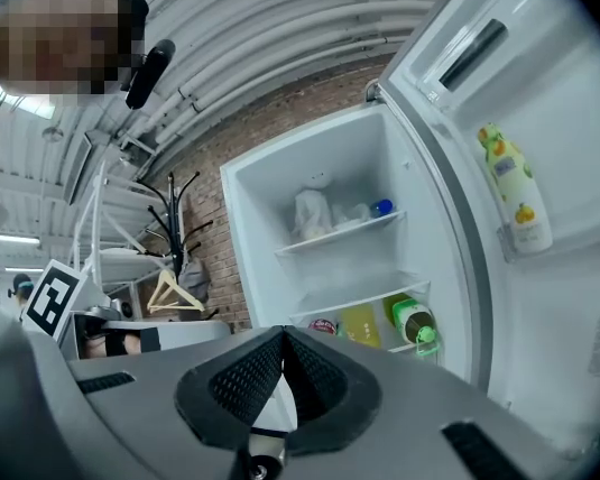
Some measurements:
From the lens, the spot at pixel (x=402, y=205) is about 0.451 m away.
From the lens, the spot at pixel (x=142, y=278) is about 1.161 m away.
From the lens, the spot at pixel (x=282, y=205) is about 0.674 m away.
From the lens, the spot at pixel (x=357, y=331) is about 0.471 m away.
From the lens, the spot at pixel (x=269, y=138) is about 1.036 m away.
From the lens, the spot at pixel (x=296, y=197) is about 0.594 m away.
